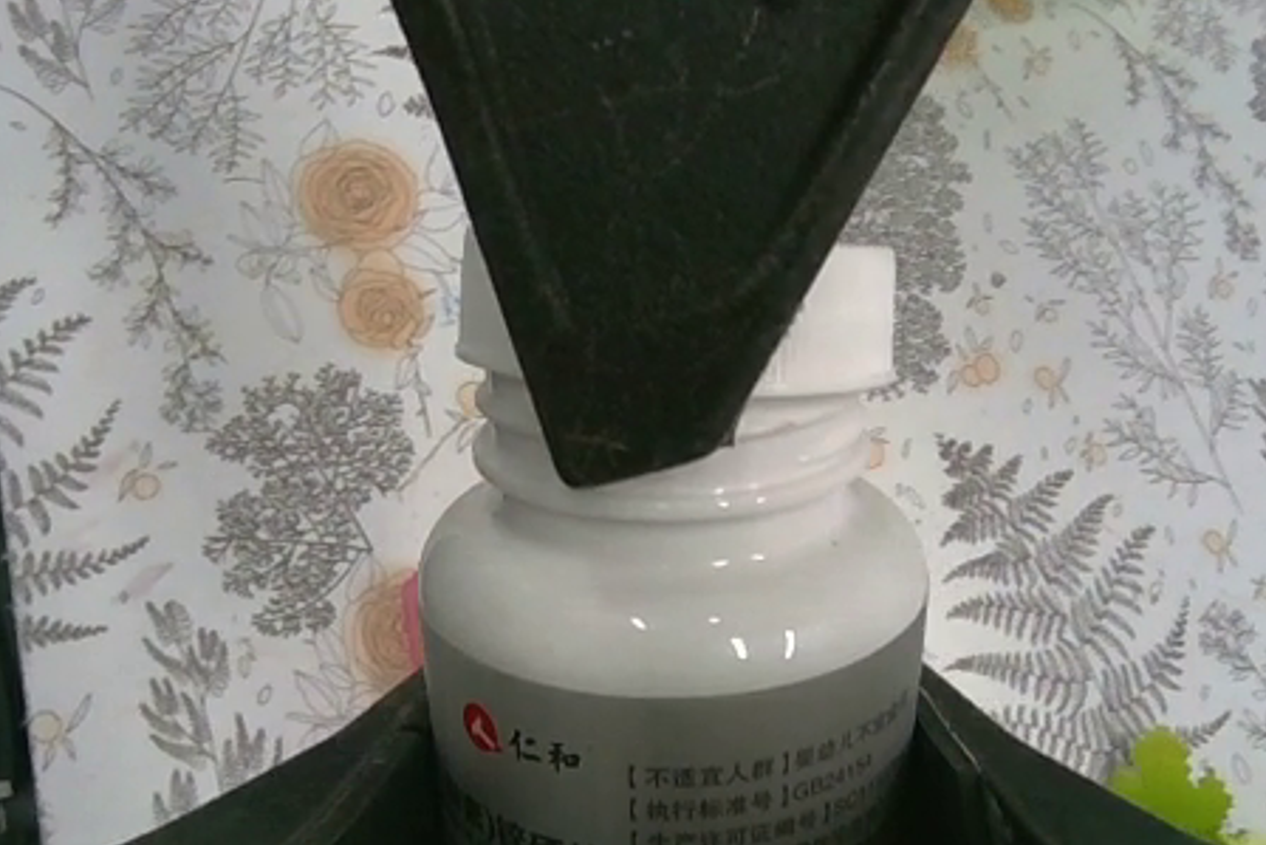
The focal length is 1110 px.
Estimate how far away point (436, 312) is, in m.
0.36
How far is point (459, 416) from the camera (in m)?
0.35
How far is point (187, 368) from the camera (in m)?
0.34
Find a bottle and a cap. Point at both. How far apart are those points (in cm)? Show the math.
Bottle: at (673, 659), depth ≈ 9.1 cm
Cap: at (843, 332), depth ≈ 9.4 cm
Difference in the image plane ≈ 3.1 cm
Depth difference = 9.4 - 9.1 = 0.3 cm
Straight-line distance = √(difference in the image plane² + depth difference²) = √(3.1² + 0.3²) = 3.1 cm
